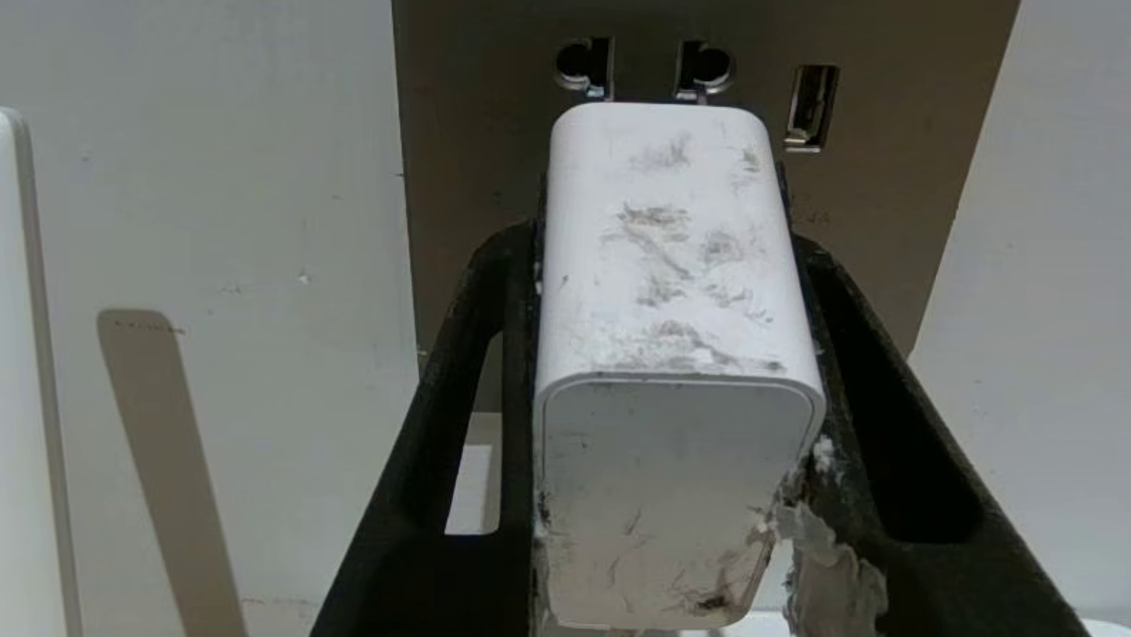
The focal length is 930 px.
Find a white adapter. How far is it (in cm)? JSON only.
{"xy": [675, 388], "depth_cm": 8.8}
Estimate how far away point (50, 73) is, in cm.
13.5
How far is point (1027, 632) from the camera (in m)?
0.07
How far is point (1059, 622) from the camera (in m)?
0.07
